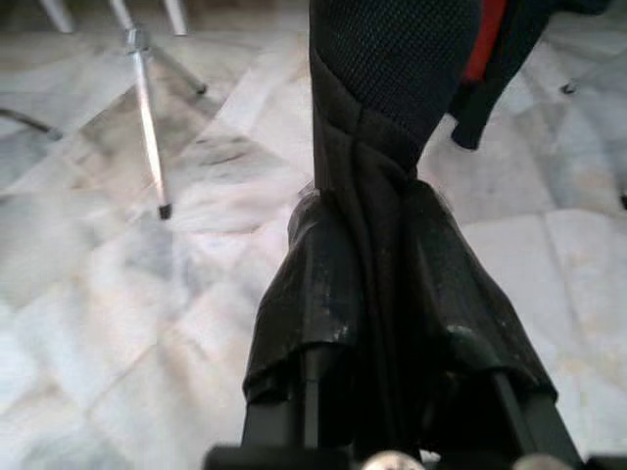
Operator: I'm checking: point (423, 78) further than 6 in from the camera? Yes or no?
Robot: no
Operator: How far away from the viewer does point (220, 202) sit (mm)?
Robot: 960 mm or so.
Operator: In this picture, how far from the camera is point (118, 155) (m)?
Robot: 1.049 m or so.
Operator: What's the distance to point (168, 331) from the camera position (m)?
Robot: Roughly 0.800 m.
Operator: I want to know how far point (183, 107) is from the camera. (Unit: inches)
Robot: The depth is 45.3 in.
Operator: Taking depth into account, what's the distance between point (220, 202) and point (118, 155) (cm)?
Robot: About 33.3 cm.
